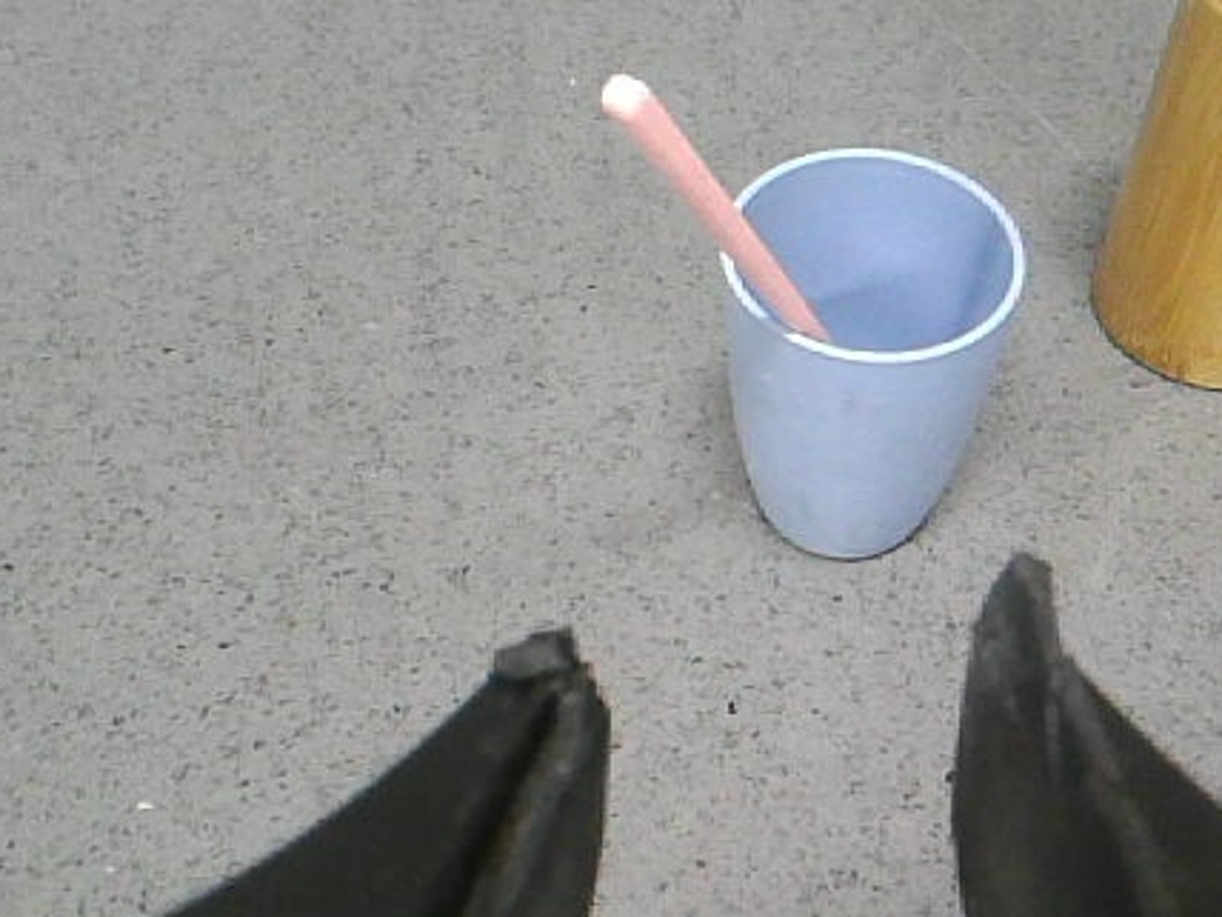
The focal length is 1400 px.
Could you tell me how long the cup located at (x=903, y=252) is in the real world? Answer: Roughly 4.6 inches at its longest.
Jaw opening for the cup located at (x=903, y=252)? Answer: roughly 2.7 inches
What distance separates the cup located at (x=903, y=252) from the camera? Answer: It's 15.8 inches away.
